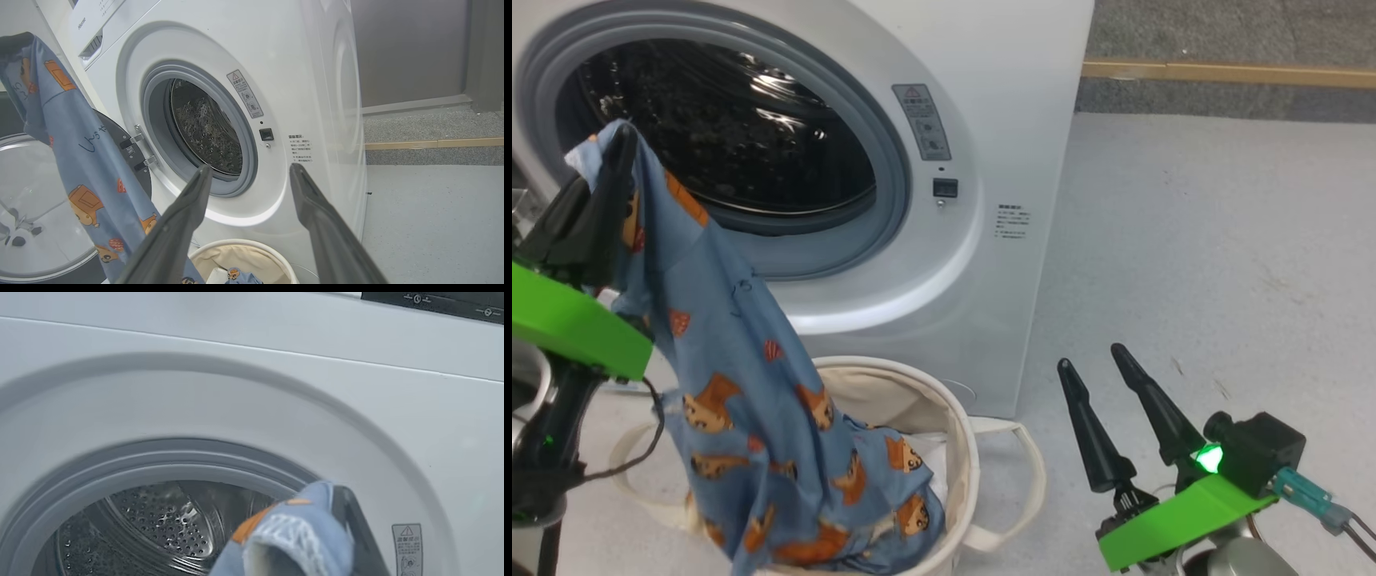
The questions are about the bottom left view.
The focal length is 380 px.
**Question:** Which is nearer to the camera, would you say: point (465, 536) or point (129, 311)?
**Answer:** point (129, 311)

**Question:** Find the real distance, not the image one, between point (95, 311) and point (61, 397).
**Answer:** 2.4 inches

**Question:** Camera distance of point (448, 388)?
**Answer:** 9.1 inches

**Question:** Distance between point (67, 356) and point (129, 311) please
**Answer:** 1.7 inches

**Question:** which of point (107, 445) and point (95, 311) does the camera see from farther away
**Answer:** point (107, 445)

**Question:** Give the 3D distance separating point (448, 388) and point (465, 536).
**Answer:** 5.0 inches

